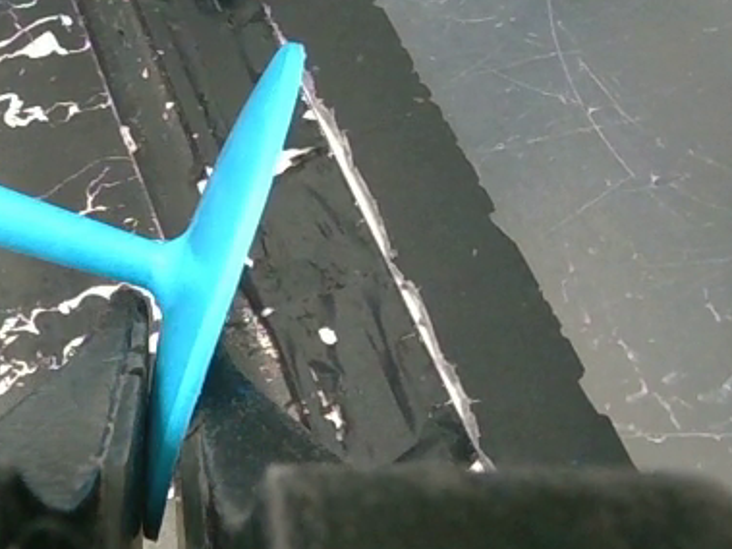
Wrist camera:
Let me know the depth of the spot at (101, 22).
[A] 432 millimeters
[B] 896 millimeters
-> A
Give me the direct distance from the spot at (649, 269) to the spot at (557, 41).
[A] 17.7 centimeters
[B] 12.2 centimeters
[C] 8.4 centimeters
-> B
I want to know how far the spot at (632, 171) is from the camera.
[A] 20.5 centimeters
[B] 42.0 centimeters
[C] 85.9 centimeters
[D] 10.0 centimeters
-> B
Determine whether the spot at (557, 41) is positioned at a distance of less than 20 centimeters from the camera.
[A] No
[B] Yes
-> A
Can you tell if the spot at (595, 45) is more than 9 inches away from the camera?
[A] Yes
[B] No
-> A
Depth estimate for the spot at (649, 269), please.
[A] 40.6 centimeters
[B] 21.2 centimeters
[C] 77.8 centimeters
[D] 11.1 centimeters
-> A
